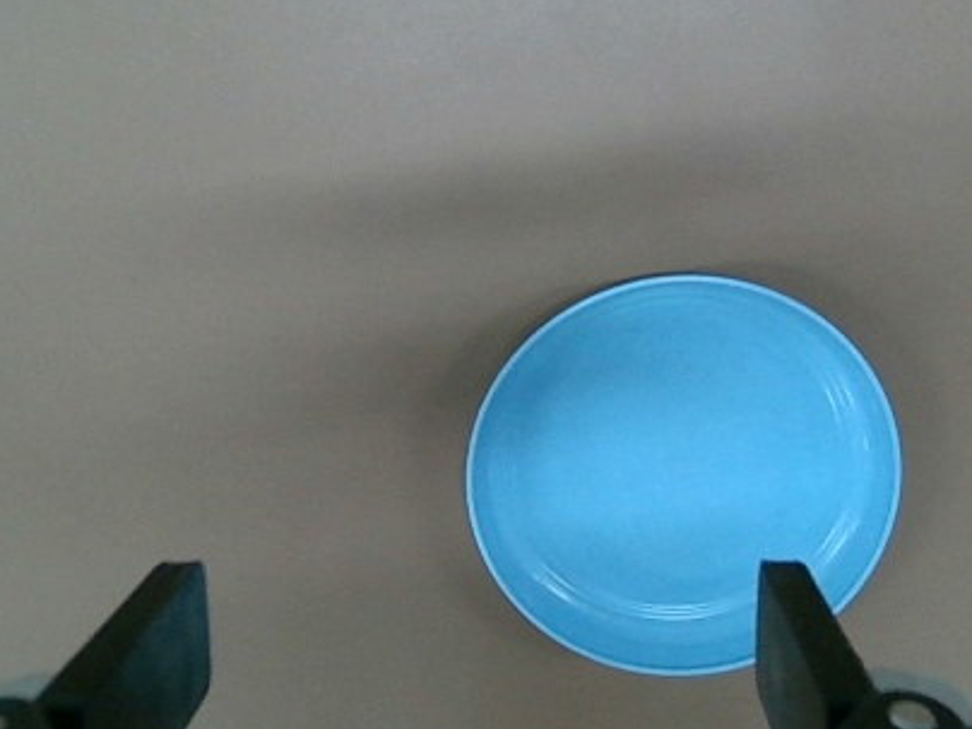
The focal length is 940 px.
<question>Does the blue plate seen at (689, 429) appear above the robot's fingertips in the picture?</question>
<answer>Yes.</answer>
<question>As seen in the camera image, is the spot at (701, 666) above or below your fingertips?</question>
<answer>The spot at (701, 666) appears below the fingertips in the camera image.</answer>
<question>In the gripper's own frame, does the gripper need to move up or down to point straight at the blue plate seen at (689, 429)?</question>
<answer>Shift down.</answer>
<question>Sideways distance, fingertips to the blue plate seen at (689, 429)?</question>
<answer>7.8cm right, approximately.</answer>
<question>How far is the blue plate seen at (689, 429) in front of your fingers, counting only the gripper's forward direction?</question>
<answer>26.9cm forward.</answer>
